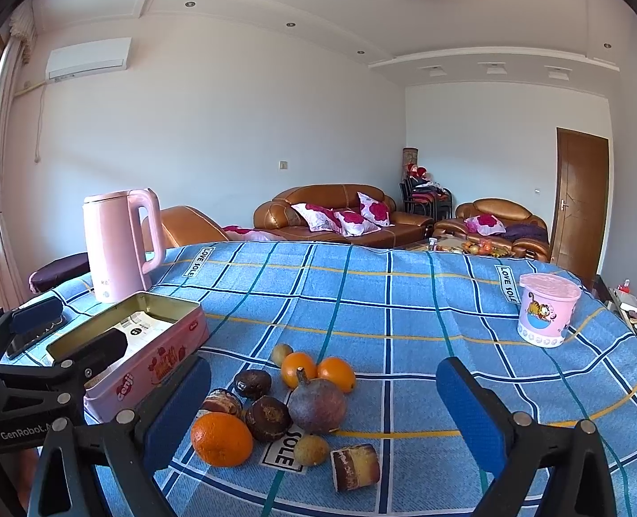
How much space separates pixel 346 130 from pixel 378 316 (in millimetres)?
3538

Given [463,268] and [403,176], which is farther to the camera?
[403,176]

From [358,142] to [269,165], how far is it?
1486 millimetres

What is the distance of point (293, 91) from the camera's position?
2.764 metres

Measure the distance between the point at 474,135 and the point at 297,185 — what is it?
2887 mm

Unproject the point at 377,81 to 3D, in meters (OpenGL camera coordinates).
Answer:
(0.916, 2.830, -3.619)

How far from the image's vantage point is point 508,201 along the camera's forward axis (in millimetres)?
3102

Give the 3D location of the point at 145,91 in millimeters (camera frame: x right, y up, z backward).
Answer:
(-1521, 1520, -1732)

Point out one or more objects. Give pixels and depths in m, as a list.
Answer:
- purple round fruit (317, 405): 0.186 m
- pink lidded cup (546, 314): 0.267 m

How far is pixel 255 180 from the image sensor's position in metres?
2.720

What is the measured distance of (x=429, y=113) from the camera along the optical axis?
3899 mm

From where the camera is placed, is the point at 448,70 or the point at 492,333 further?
the point at 448,70

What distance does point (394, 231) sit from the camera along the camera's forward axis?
294.3 cm

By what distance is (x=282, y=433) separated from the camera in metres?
0.186

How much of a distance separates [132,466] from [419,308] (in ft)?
1.354

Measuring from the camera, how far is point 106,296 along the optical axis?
42.3cm

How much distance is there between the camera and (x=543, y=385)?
0.683ft
